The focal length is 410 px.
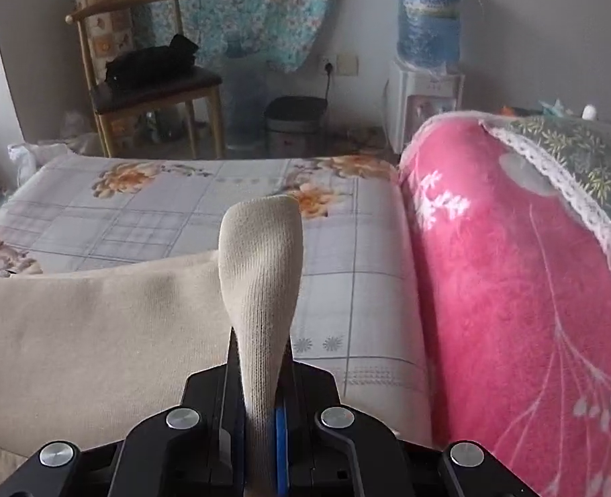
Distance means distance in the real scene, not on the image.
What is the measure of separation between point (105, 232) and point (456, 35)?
56.75 inches

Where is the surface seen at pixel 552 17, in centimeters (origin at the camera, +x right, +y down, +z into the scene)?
(111.6, -98.5, 136.2)

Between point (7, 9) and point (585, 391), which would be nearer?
point (585, 391)

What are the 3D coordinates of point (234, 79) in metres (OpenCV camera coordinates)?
(-0.280, -0.690, 1.570)

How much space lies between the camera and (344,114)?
1.78m

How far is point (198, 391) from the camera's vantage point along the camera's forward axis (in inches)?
3.47

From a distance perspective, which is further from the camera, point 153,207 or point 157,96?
point 157,96

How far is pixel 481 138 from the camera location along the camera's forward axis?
0.51 metres

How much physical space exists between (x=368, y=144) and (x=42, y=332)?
5.428ft

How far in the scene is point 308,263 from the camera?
15.74 inches

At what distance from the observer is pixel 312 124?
1447 millimetres

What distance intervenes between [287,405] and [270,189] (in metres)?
0.45

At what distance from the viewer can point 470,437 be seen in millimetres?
248

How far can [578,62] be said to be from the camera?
57.32 inches

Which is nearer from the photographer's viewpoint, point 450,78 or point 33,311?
point 33,311

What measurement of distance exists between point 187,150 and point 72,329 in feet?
5.22

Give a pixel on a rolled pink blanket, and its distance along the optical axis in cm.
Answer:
(558,333), 27.6 cm

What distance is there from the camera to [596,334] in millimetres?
272
